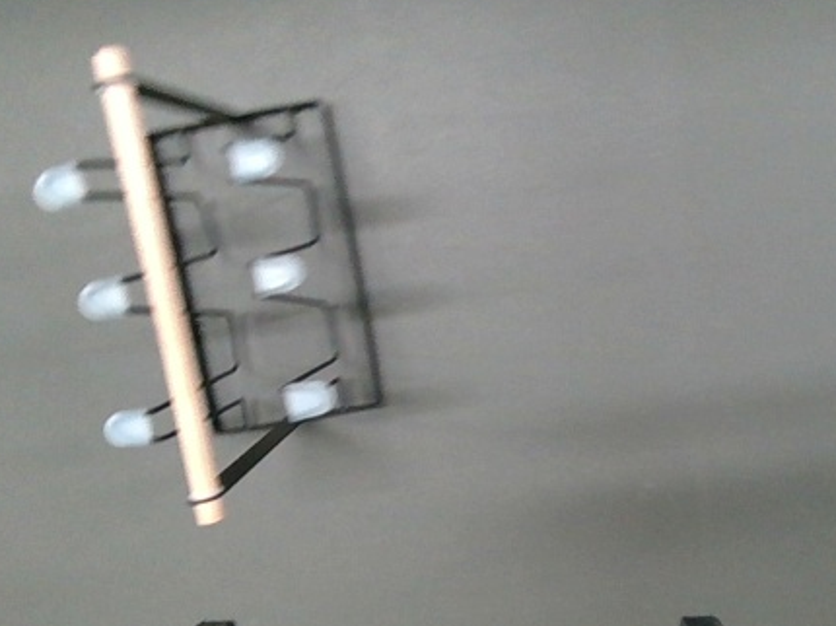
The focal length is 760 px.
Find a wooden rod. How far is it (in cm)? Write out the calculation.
Location: (111, 65)
Edge pixels: (108, 46), (215, 522)
Size in pixels = √((215 - 108)² + (522 - 46)²) = 488 px
Actual size ≈ 25.4 cm
Depth = focal length · actual size / size in pixels = 760 · 25.4 / 488 = 39.6 cm
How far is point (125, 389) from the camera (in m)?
0.59
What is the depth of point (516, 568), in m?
0.61
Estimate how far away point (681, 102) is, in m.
0.54
